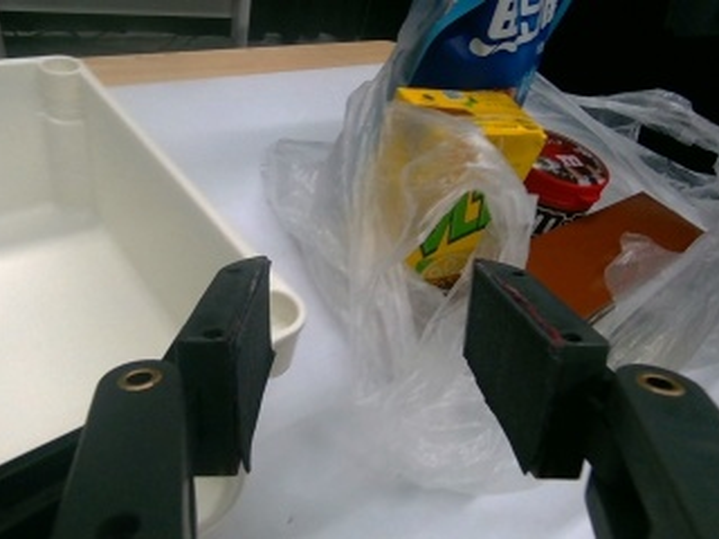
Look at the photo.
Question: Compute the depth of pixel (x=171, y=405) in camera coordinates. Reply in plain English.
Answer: I'd say 6.2 cm.

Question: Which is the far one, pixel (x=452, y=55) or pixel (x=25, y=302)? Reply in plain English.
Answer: Pixel (x=452, y=55) is further away.

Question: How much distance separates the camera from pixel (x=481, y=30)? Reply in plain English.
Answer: Around 24.6 cm.

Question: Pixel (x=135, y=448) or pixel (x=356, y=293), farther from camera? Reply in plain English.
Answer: Pixel (x=356, y=293).

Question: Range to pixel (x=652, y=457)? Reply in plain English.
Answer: Pixel (x=652, y=457) sits about 5.9 cm away.

